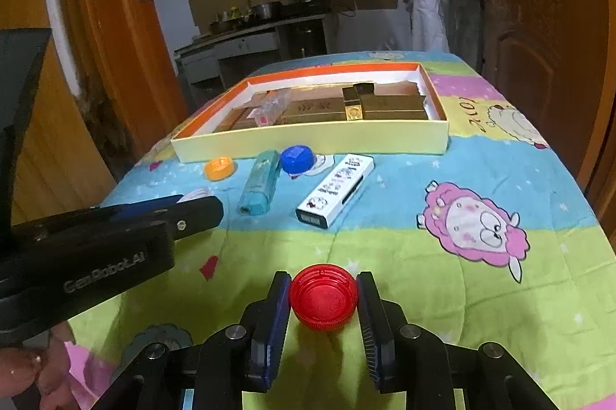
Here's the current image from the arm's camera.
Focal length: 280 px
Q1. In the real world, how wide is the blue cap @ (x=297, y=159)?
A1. About 0.031 m

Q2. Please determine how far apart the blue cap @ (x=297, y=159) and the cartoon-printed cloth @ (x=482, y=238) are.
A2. About 0.163 m

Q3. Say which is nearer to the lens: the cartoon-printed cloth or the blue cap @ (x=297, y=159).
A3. The cartoon-printed cloth

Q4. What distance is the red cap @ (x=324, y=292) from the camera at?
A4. About 0.114 m

